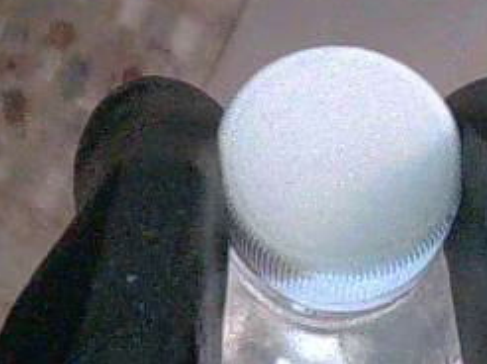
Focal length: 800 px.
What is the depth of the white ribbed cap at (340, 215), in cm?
8.9
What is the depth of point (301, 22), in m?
0.653
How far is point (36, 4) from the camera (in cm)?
69.7
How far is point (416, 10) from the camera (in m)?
0.632
